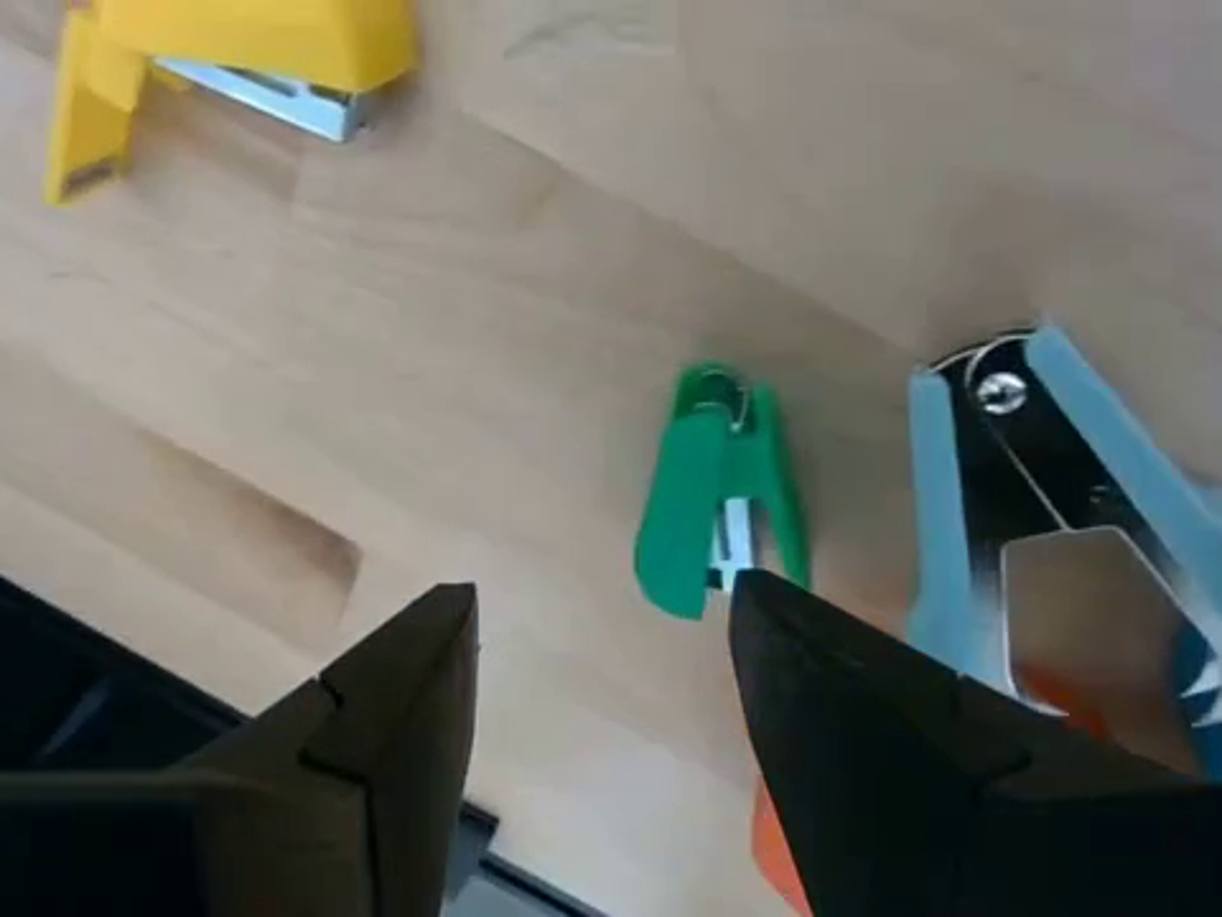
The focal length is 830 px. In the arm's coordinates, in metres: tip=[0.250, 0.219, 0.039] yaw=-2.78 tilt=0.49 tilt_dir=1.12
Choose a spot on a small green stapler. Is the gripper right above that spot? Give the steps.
Small green stapler: pixel (716, 520)
Going straight down, the gripper lands at: (644, 504)
Error right in the image ≈ 0.011 m
Error up in the image ≈ -0.001 m
Image right, in the arm's axes = (cos(yaw), sin(yaw)) = (cos(-2.78), sin(-2.78)) = (-0.935, -0.354)
Image up, in the arm's axes = (-sin(yaw), cos(yaw)) = (0.354, -0.935)
Move = error right · image right + error up · image up = 0.011 · (-0.935, -0.354) + (-0.001) · (0.354, -0.935) = (-0.011, -0.003) m
Goal = tip + move = (0.250, 0.219) + (-0.011, -0.003) = (0.239, 0.216) m
Distance to move = √((-0.011)² + (-0.003)²) = 0.011 m
Lined up (within 0.02 m)? 0.011 < 0.02, so yes
